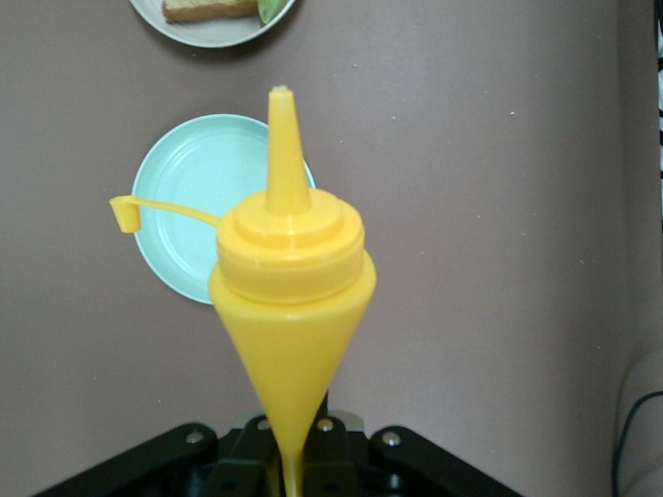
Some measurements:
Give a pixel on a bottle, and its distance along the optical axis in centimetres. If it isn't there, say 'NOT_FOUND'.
(288, 300), 9.2 cm
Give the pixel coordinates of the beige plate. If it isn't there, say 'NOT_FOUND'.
(212, 31)
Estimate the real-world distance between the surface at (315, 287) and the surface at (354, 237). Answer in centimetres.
1.6
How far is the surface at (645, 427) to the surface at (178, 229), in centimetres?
56.1
